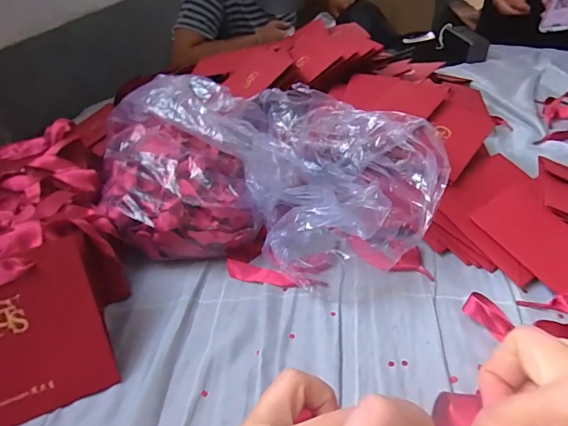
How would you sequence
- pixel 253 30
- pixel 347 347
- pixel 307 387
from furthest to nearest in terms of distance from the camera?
pixel 253 30 → pixel 347 347 → pixel 307 387

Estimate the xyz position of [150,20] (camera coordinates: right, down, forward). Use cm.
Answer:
(-48.5, -70.1, 157.0)

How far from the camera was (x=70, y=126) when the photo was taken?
1.974 feet

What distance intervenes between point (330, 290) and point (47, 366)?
0.872ft

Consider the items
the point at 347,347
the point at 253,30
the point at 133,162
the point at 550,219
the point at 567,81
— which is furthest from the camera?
the point at 253,30

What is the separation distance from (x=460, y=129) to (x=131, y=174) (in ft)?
1.35

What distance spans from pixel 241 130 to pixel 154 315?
22.0 centimetres

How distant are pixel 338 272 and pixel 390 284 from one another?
5.8 cm

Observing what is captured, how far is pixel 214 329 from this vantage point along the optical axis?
42.3 cm

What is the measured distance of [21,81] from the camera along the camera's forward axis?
3.065ft

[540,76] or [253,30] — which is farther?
[253,30]

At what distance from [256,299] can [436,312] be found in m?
0.18

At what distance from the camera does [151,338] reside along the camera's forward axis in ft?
1.38

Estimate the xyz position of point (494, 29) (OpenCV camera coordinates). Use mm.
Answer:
(622, -544, 1236)

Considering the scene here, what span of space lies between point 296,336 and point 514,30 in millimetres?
1201

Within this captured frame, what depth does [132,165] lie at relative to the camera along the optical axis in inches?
20.46

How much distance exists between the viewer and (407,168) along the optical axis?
46.7cm

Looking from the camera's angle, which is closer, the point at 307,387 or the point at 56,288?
the point at 307,387

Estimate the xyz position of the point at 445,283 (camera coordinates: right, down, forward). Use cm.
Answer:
(16.7, 7.3, 43.4)

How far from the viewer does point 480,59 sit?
1.01 m

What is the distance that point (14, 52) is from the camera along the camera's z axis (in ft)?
2.89

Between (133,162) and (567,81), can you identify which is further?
(567,81)

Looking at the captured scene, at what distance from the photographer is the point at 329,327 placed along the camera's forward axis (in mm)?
406
